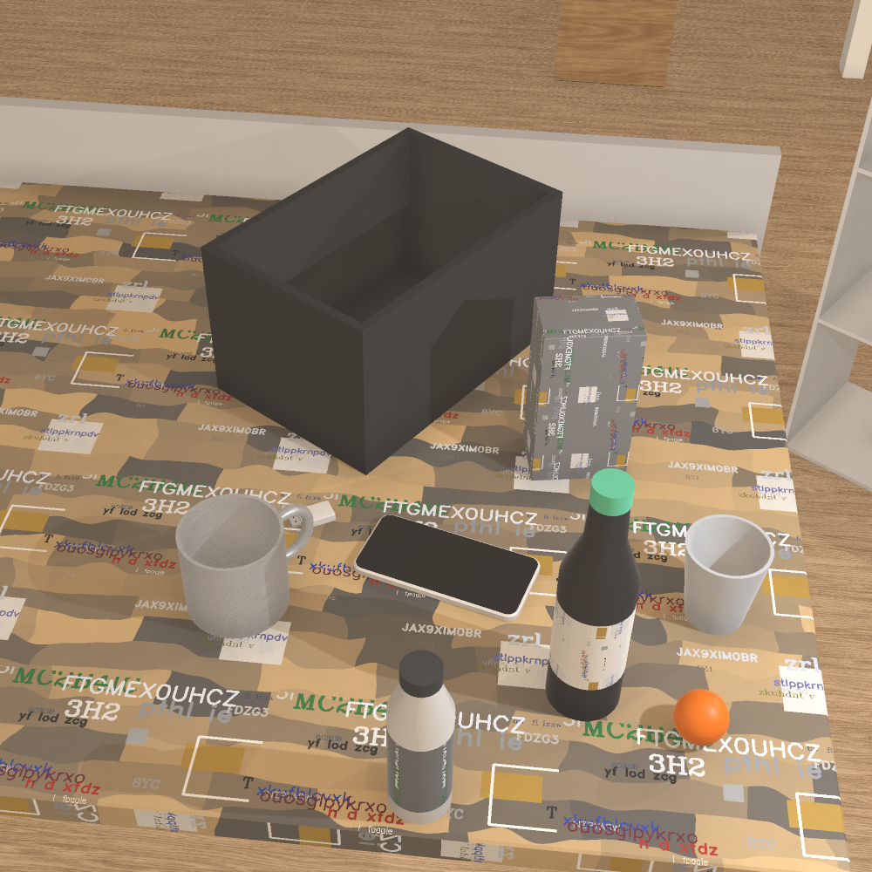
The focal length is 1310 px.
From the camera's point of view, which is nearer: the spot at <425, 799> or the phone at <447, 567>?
spot at <425, 799>
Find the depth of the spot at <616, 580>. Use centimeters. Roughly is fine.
93
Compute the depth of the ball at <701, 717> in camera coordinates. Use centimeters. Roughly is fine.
99
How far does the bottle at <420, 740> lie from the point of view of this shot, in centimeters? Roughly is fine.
89
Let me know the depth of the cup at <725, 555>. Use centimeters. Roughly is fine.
111
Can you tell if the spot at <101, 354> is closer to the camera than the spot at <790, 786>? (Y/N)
N
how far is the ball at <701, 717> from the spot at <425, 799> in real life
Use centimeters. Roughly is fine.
22
